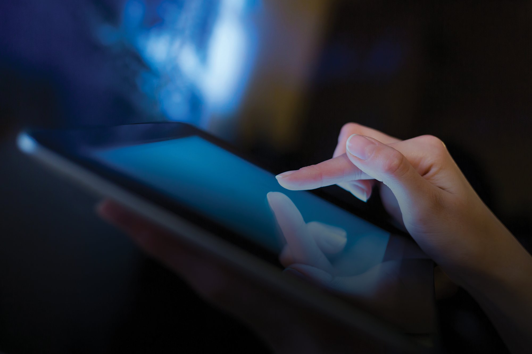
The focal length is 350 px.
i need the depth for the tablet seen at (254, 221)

approximately 18.1 centimeters

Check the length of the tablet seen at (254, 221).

approximately 23.0 centimeters

